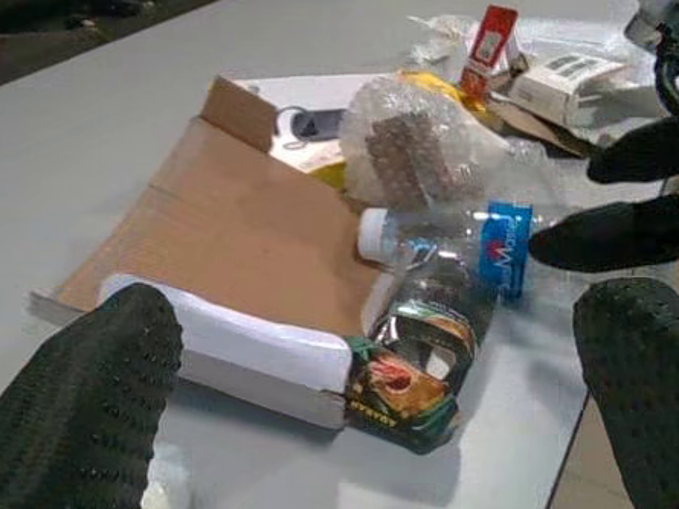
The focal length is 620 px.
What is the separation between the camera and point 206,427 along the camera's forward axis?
260 mm

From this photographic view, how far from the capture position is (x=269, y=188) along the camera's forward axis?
0.346 metres

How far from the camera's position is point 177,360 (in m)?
0.103

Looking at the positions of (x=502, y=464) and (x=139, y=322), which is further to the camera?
(x=502, y=464)

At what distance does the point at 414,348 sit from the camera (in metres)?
0.252

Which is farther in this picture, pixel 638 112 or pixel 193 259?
pixel 638 112

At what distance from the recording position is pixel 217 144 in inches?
13.89

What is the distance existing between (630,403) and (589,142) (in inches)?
14.76

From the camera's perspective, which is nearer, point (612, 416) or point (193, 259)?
point (612, 416)

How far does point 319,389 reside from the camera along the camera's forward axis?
0.213m

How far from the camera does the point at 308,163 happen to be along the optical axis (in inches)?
15.10

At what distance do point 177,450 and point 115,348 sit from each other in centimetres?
18.9

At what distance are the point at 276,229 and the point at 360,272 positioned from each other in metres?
0.051

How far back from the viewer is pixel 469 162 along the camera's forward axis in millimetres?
322

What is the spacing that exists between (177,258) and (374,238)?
3.97 inches

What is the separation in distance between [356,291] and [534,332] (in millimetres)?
88

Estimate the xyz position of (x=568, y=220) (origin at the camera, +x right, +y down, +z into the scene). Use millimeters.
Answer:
(100, -15, 273)

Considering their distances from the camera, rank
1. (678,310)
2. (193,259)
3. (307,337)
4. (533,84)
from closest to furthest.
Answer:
(678,310), (307,337), (193,259), (533,84)

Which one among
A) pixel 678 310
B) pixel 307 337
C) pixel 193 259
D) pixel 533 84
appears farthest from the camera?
pixel 533 84

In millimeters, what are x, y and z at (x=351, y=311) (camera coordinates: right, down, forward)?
(5, 28, 302)

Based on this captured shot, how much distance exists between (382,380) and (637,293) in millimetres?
150

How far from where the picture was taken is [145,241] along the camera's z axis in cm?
31.3

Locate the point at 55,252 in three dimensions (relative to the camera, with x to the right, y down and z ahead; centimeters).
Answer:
(-17.9, -0.1, 38.2)
